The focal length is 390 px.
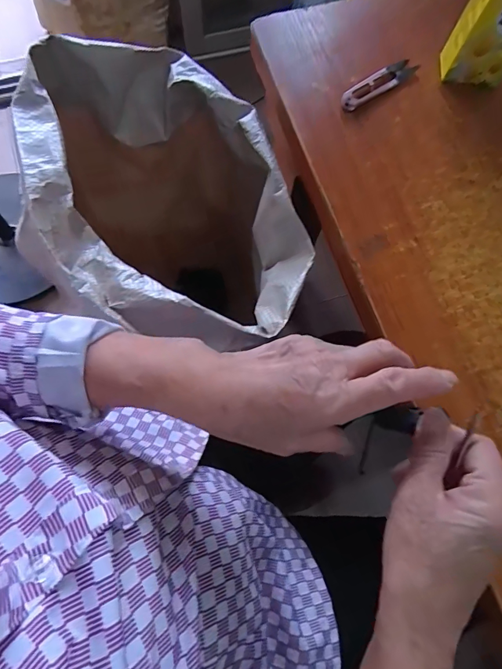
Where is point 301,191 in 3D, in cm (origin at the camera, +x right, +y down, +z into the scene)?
(8.2, -23.0, 62.7)

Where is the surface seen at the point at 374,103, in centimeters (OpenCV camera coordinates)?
(13.1, -24.5, 41.4)

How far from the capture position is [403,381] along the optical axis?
8.97 inches

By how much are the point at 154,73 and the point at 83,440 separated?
1.462 ft

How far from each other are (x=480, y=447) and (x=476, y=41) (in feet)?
1.294

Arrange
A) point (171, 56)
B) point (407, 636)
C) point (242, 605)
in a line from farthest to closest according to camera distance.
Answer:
point (171, 56) → point (242, 605) → point (407, 636)

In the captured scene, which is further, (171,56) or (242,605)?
(171,56)

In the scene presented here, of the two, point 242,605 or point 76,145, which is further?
point 76,145

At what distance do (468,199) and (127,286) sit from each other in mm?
351

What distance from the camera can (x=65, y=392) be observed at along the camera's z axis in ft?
0.840

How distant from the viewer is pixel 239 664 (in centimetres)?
28.1

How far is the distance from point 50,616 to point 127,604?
0.157ft

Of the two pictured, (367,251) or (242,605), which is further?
(367,251)

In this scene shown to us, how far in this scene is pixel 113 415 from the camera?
1.181 feet

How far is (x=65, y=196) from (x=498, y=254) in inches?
16.79

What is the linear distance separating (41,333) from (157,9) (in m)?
1.097

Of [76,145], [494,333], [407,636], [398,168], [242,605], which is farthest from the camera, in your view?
[76,145]

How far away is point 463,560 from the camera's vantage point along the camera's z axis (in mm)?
207

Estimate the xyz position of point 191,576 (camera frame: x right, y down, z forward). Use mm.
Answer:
(-40, 161, 260)

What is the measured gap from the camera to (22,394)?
256 millimetres

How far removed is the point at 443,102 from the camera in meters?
0.427

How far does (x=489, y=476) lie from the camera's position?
22.2 cm

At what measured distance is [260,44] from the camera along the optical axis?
16.60 inches
